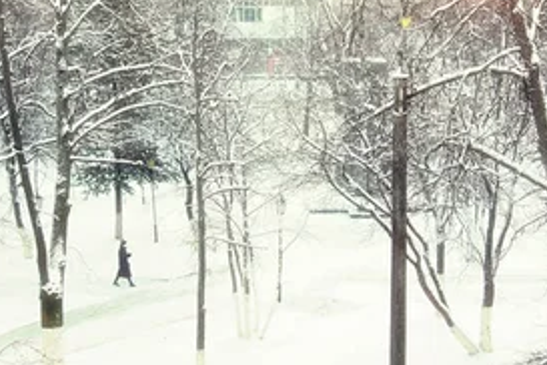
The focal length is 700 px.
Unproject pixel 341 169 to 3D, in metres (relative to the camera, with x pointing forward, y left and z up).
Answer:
(17.62, -1.71, 0.34)

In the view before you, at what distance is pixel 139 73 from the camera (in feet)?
72.8

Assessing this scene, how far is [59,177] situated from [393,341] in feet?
26.3

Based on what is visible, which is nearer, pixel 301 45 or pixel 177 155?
pixel 177 155

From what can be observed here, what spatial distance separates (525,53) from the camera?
334 inches

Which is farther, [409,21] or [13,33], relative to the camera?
[13,33]

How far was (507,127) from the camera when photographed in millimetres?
15759

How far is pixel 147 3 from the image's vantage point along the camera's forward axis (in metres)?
23.2

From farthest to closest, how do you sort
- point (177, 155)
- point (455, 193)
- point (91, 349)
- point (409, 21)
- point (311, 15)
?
point (311, 15) → point (177, 155) → point (91, 349) → point (455, 193) → point (409, 21)

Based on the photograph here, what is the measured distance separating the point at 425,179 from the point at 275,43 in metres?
25.6

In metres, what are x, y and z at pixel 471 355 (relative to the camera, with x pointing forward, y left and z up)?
(14.63, -4.07, -3.53)

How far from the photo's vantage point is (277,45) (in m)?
38.8

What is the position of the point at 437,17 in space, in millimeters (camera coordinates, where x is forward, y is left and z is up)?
(8743, -2069, 2087)

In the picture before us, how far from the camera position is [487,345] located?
1500 cm

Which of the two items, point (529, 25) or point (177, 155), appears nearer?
point (529, 25)

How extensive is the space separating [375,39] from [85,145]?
35.1 feet

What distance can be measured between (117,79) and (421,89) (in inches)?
703

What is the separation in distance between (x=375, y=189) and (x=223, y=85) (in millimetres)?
5354

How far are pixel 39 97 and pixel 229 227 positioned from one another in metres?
10.3

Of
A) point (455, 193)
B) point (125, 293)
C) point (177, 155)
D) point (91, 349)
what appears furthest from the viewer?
point (177, 155)

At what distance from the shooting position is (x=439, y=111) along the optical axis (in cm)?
1717

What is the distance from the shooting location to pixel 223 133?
1790cm

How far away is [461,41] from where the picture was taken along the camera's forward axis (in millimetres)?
13850
